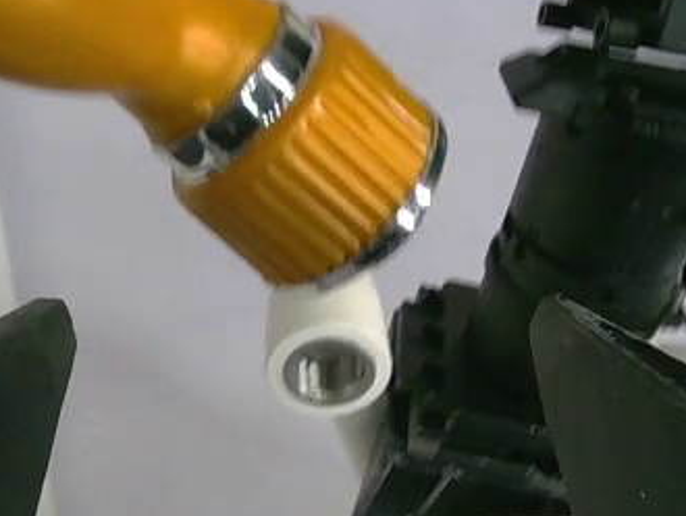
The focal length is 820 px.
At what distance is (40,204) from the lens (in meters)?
0.894

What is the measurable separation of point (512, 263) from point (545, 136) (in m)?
0.041

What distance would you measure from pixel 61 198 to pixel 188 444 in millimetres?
305

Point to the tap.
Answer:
(96, 19)

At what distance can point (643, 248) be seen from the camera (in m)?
0.239

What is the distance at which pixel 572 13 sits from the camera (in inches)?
9.30

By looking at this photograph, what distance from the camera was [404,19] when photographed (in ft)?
2.882

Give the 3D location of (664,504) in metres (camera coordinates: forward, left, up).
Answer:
(0.094, -0.036, -0.027)

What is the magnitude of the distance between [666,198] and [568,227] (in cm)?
2.8

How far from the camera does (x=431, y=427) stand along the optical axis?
259 mm

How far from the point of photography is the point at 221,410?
834 millimetres

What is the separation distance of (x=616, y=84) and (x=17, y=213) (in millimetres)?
808

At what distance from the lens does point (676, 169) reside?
0.744ft

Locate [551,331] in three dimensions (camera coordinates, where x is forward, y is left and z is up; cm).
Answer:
(13.3, -3.3, -1.2)

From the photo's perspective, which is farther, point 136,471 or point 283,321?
point 136,471

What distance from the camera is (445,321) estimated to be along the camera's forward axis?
11.15 inches

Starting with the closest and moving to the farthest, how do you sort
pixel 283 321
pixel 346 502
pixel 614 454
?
pixel 614 454 → pixel 283 321 → pixel 346 502

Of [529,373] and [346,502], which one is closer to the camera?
[529,373]
